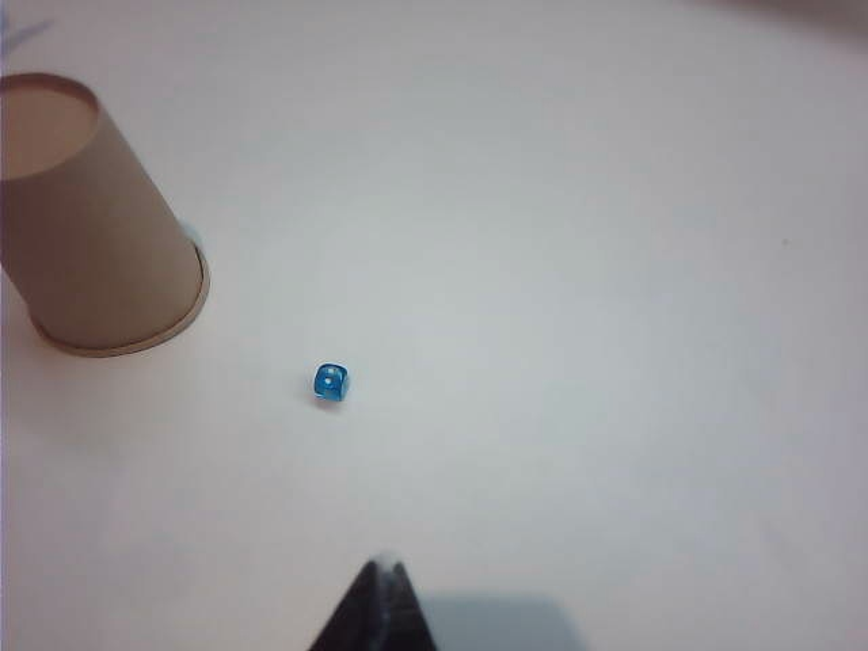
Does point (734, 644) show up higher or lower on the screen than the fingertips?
lower
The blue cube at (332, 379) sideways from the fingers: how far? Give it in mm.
38 mm left
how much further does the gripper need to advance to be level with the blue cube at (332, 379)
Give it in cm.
14.0 cm
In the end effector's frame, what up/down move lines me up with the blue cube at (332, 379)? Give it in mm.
69 mm down
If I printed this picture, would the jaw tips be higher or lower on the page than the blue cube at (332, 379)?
lower
